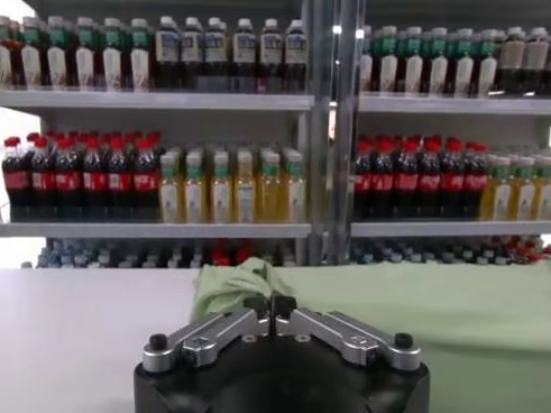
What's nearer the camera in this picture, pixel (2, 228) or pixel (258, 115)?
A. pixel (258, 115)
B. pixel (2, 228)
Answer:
B
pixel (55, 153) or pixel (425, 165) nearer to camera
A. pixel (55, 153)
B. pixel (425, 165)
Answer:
A
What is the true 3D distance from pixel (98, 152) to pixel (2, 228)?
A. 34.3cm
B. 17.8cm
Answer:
A
